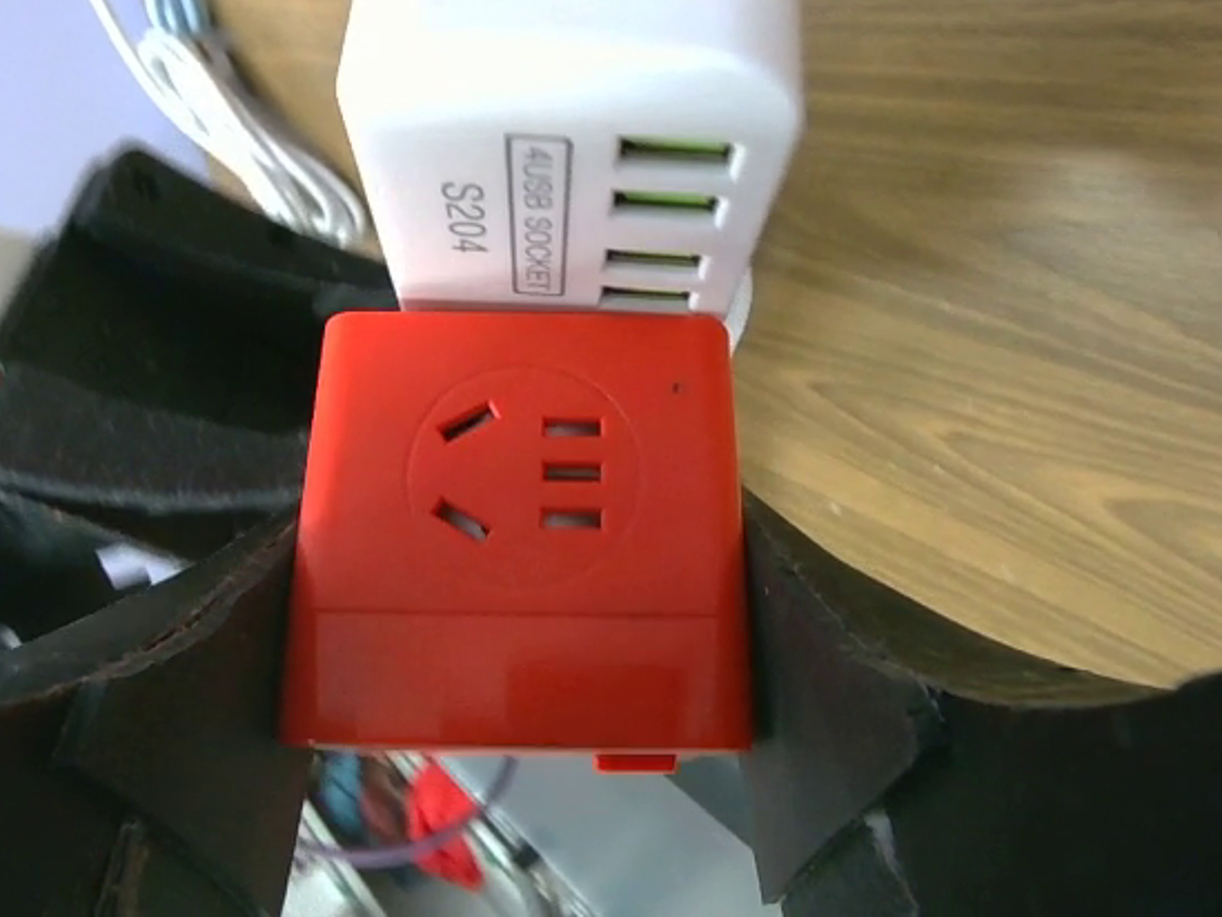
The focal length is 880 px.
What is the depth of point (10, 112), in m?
0.599
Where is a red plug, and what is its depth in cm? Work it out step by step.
Pixel: (526, 517)
Opposite edges: (516, 750), (526, 311)
Size in pixels = √((526 - 516)² + (750 - 311)²) = 439 px
True size ≈ 5.5 cm
Depth = focal length · true size / size in pixels = 880 · 5.5 / 439 = 11.0 cm
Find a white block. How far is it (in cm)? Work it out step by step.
Pixel: (566, 52)
Opposite edges: (337, 94), (802, 94)
Size in pixels = 802 - 337 = 465 px
True size ≈ 4.4 cm
Depth = focal length · true size / size in pixels = 880 · 4.4 / 465 = 8.3 cm
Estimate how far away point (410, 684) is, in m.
0.104
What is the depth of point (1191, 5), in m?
0.159
